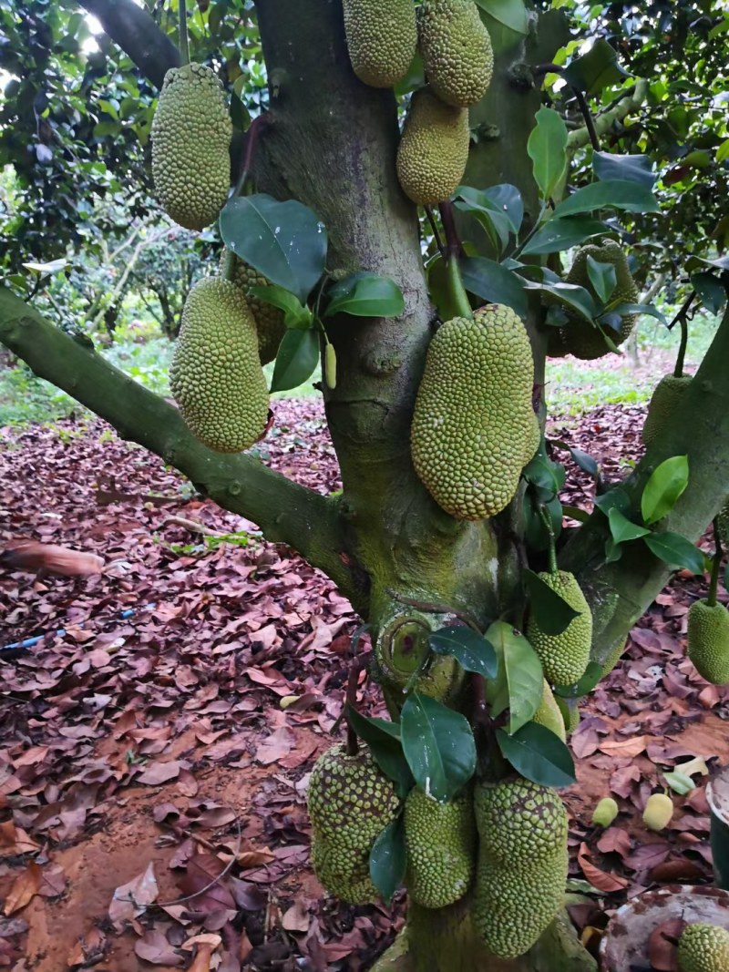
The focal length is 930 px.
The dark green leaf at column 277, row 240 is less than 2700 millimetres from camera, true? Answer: yes
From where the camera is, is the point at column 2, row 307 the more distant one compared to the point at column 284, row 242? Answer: yes
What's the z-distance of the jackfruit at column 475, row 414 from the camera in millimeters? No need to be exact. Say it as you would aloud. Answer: one thousand one hundred eighty-nine millimetres
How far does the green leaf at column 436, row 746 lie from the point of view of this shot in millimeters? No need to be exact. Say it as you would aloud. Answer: one thousand two hundred thirty millimetres
